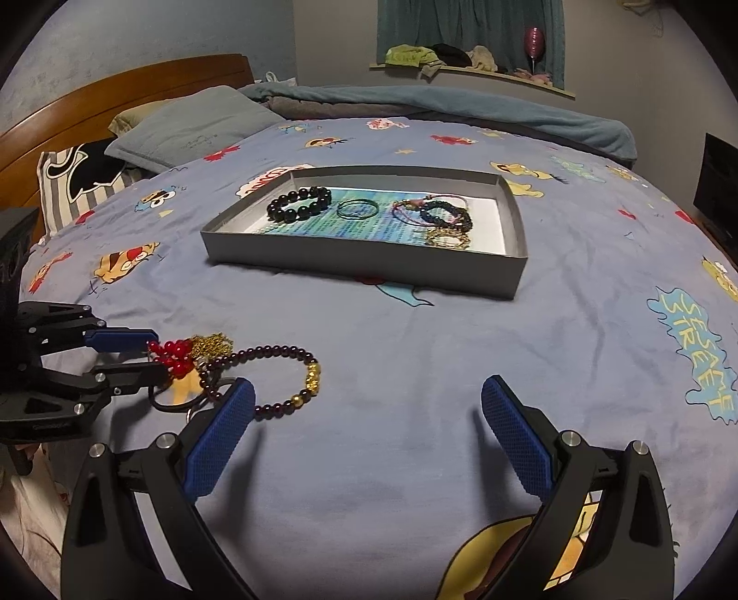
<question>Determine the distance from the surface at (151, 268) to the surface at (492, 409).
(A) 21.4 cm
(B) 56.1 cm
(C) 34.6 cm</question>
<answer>C</answer>
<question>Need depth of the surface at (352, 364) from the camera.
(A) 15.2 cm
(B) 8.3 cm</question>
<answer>A</answer>
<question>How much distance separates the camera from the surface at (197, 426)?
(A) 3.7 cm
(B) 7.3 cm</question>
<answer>B</answer>
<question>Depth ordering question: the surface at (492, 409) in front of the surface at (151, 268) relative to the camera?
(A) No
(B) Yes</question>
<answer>B</answer>
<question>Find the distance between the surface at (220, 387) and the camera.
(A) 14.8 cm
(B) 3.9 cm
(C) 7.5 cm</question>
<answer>A</answer>
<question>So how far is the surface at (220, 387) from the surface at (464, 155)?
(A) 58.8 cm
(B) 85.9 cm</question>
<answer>A</answer>
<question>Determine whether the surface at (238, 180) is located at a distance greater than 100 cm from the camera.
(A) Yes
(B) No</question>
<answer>B</answer>
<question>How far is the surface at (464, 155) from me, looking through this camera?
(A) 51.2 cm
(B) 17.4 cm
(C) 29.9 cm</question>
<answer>A</answer>
